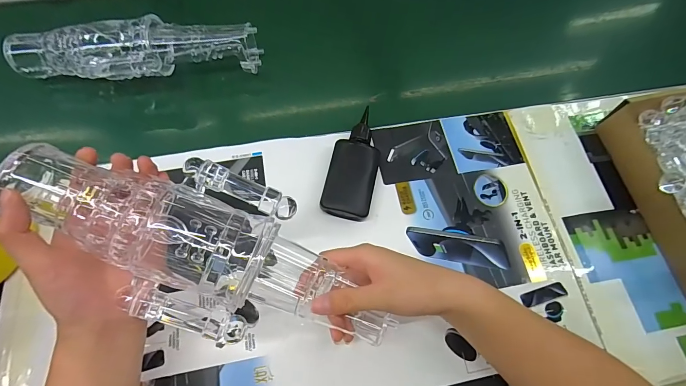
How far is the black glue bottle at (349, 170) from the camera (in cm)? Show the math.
Endpoints: (368, 105), (344, 218)
True size ≈ 13.9 cm
Size in the image = √((368 - 344)² + (218 - 105)²) = 116 px
Focal length ≈ 330 px
Distance = focal length · true size / size in the image = 330 · 13.9 / 116 = 39.5 cm
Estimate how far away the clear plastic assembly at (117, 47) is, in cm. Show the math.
Endpoints: (3, 54), (255, 41)
True size ≈ 32.1 cm
Size in the image = √((255 - 3)² + (54 - 41)²) = 252 px
Distance = focal length · true size / size in the image = 330 · 32.1 / 252 = 42.0 cm
